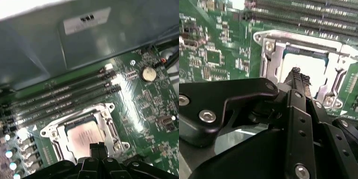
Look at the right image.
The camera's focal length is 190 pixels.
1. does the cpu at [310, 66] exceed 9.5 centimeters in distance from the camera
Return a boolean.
true
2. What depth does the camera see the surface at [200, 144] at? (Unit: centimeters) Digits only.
7.2
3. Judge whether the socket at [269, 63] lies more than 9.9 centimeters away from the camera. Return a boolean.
true
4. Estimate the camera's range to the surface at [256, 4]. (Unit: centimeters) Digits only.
15.9
